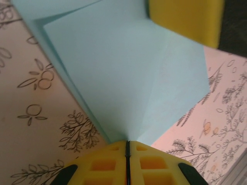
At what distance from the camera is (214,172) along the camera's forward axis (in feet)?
0.602

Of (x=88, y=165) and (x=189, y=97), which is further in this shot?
(x=189, y=97)

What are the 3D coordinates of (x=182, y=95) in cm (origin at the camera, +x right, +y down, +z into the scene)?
(4.5, 0.2, 11.6)

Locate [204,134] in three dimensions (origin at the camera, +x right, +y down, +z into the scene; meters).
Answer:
(0.079, 0.042, 0.148)

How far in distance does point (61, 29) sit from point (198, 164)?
0.173m

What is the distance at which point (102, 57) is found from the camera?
7.7cm

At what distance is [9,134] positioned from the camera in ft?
0.213

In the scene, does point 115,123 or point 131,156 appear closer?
point 131,156

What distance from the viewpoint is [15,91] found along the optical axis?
6.2 centimetres

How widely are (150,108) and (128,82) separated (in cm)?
2.7

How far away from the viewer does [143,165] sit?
70mm

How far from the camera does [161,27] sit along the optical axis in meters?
0.091

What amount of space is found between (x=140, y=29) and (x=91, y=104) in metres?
0.050

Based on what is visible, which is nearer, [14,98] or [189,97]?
[14,98]

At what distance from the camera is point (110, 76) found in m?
0.082

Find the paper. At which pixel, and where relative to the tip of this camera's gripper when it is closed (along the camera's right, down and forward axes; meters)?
[127,69], offset (0.000, -0.048, -0.007)

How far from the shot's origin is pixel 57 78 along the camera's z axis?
69mm

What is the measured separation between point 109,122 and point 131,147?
0.066 feet
